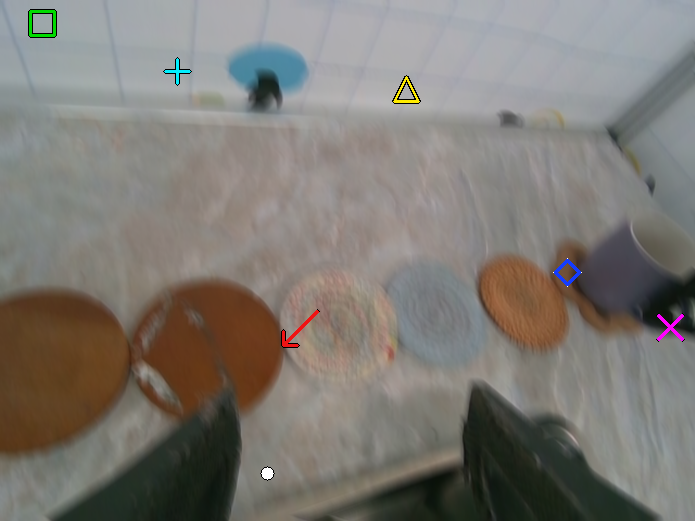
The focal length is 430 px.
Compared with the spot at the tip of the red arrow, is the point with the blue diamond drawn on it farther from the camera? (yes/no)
yes
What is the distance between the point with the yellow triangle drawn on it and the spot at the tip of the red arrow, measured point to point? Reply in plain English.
Somewhere around 38.8 centimeters.
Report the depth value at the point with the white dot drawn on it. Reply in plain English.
About 29.7 centimeters from the camera.
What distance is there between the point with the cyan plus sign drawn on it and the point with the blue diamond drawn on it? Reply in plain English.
approx 48.7 centimeters
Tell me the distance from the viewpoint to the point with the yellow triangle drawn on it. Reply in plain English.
I'd say 56.0 centimeters.
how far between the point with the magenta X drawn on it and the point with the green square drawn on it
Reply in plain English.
~64.3 centimeters
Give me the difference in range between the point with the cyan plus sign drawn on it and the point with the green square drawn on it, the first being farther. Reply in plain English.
Something like 7.3 centimeters.
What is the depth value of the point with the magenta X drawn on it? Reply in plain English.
Maybe 40.4 centimeters.
